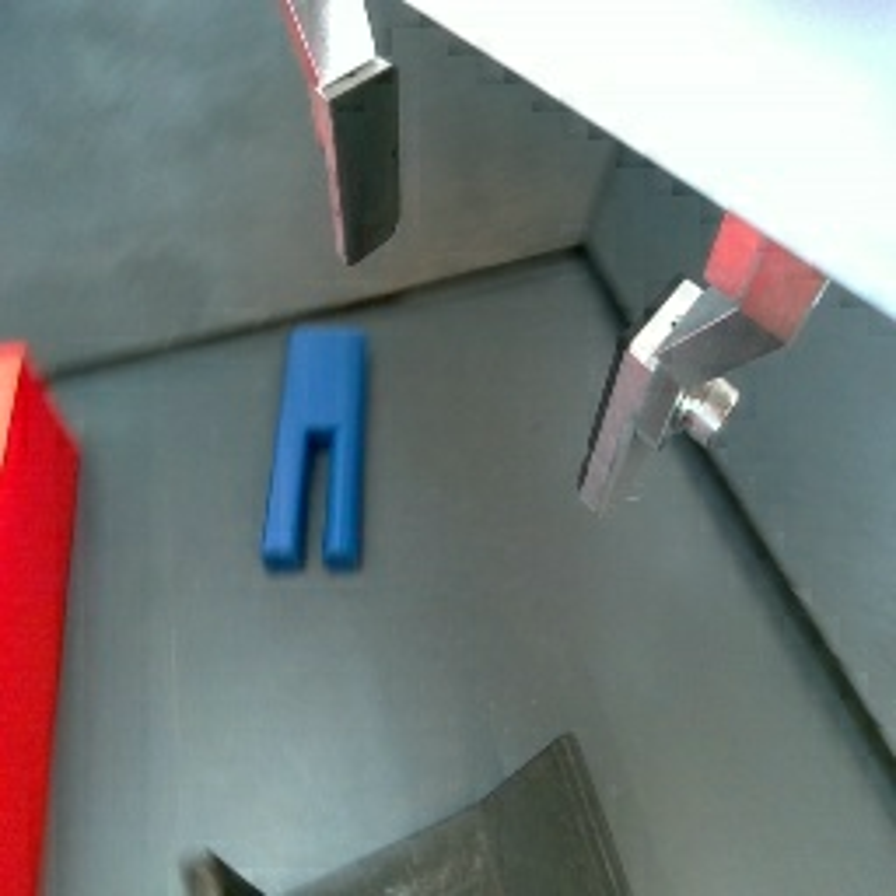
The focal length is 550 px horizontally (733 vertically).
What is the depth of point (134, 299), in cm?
28.0
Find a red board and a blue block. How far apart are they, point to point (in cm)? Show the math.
Red board: at (40, 463), depth ~ 22.4 cm
Blue block: at (323, 390), depth ~ 26.5 cm
Difference in the image plane ~ 11.2 cm
Depth difference = 26.5 - 22.4 = 4.1 cm
Distance = sqrt(difference in the image plane**2 + depth difference**2) = sqrt(11.2**2 + 4.1**2) = 11.9 cm
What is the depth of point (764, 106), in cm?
6.4
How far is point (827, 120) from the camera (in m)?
0.060
